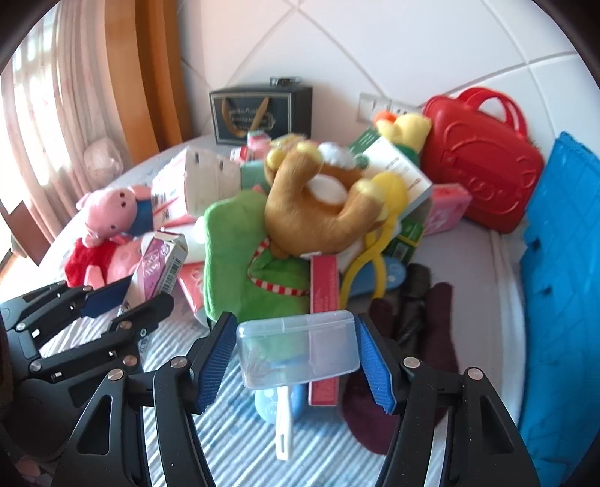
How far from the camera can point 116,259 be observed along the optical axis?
0.24m

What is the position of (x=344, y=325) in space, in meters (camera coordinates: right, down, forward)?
(0.023, 0.033, 0.104)

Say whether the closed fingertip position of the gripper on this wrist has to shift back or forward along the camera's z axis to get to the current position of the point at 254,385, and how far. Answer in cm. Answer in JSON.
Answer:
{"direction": "back", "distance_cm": 4.1}

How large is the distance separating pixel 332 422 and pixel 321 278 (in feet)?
0.50

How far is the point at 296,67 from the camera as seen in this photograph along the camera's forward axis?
0.47m

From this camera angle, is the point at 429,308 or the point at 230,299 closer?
the point at 230,299

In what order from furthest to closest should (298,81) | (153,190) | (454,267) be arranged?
1. (298,81)
2. (454,267)
3. (153,190)

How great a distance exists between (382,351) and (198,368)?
68 millimetres

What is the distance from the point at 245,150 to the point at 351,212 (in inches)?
10.99

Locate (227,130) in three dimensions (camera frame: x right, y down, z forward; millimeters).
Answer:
(-197, -364, 577)

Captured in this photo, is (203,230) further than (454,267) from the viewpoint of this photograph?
No

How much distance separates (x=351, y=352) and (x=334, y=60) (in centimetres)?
62.5

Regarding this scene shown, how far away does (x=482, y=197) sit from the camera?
335 millimetres

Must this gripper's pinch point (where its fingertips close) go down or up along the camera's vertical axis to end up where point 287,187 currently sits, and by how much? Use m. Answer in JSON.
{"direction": "up", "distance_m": 0.095}

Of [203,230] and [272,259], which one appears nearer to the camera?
[203,230]

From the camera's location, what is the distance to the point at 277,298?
0.23 meters

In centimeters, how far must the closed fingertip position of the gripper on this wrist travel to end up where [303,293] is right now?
10.3

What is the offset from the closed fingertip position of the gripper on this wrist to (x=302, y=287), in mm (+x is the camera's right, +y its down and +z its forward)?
(7, -4, 104)

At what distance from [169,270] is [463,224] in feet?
1.67

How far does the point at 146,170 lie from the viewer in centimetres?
55.7

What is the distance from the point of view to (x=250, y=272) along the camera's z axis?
9.10 inches

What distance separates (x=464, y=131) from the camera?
280 mm

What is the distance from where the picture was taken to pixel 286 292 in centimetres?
23.0

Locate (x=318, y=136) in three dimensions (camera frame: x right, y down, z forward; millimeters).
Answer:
(65, -342, 597)

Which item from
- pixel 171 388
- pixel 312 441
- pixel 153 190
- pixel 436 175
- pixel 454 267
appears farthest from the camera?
pixel 436 175

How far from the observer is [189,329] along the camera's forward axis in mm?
259

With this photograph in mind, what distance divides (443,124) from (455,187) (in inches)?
4.57
